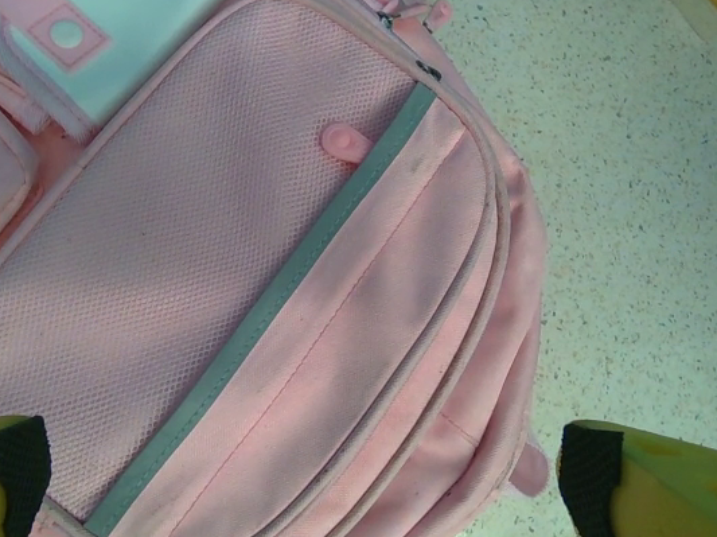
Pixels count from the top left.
Would the gripper have to move left or right to meet the student bag located at (265,268)? left
How much farther forward along the gripper's axis is the student bag located at (265,268) than the fingertips? 4.3 in
